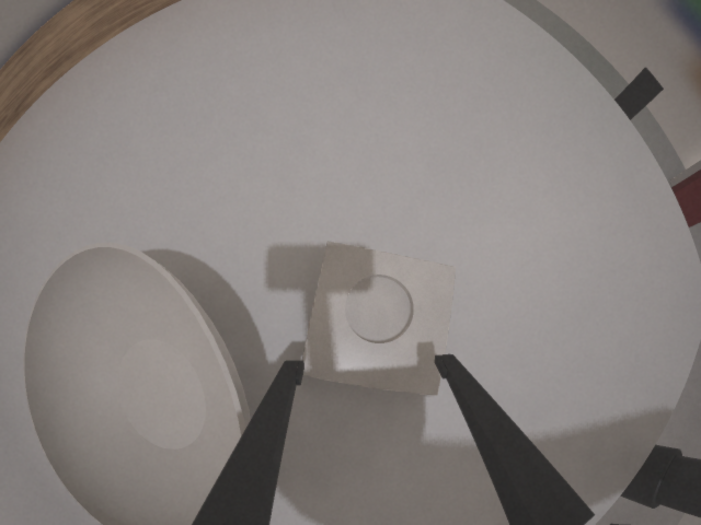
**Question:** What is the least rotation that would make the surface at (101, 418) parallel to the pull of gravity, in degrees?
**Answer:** 50°

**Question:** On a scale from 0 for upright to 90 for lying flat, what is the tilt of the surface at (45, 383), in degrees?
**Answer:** 22°

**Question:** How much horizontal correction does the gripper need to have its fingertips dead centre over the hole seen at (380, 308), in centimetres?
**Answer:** 3 cm

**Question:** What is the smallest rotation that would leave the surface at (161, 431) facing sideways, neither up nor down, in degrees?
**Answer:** 90°

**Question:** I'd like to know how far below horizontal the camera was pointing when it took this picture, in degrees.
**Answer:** 75°

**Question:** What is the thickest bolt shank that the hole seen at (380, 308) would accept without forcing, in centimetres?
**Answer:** 4 cm

